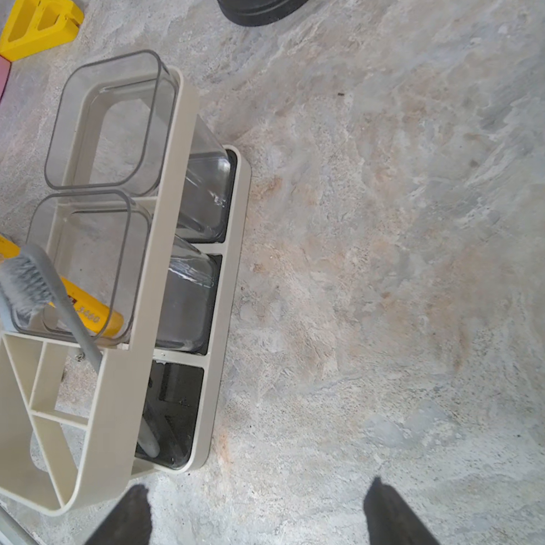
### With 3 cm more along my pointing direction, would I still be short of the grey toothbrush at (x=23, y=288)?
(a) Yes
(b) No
a

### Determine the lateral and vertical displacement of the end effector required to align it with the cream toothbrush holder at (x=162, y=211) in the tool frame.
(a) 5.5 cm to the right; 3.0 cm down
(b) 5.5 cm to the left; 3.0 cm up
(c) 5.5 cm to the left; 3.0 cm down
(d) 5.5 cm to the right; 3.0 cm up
b

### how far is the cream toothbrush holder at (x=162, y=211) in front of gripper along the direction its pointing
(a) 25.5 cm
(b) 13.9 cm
b

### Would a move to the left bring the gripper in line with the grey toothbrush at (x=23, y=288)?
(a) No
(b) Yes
b

